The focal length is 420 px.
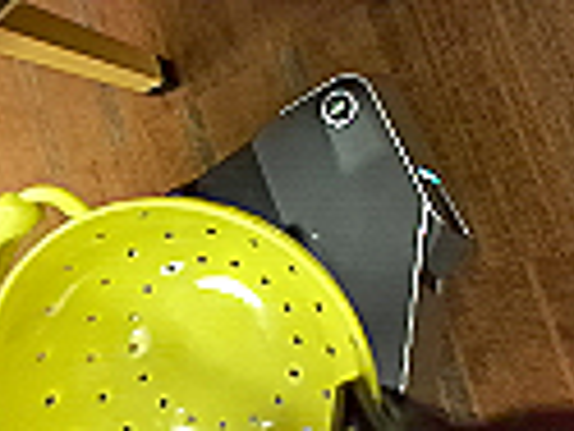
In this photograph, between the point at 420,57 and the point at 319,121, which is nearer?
the point at 319,121

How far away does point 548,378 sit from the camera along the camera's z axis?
757 mm

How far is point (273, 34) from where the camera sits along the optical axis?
986 mm

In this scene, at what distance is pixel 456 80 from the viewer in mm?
798

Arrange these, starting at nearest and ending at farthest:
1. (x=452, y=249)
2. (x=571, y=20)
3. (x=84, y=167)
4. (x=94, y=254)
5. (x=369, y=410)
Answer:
(x=369, y=410) < (x=94, y=254) < (x=452, y=249) < (x=571, y=20) < (x=84, y=167)

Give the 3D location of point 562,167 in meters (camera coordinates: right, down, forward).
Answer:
(0.495, -0.087, 0.727)

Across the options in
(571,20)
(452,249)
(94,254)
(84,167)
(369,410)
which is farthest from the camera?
(84,167)

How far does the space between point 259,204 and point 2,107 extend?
1.347 m

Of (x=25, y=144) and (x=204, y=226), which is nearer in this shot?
(x=204, y=226)

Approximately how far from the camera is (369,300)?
595 mm

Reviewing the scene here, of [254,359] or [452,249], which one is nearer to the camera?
[254,359]

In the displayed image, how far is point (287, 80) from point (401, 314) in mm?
633

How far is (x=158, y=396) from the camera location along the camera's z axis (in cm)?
15.7

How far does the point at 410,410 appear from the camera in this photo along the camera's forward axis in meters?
0.113

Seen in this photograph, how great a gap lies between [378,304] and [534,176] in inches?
16.29

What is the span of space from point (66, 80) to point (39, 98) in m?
0.161

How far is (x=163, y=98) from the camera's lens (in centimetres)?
117.2

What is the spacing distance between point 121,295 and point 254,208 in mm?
581

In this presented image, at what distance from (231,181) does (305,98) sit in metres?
0.221

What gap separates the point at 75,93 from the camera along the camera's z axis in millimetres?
1354

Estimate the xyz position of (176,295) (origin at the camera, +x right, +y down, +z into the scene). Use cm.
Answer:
(-4.2, 3.1, 15.9)

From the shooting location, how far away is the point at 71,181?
1398 mm

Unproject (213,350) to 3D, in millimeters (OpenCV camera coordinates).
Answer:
(-28, 51, 158)
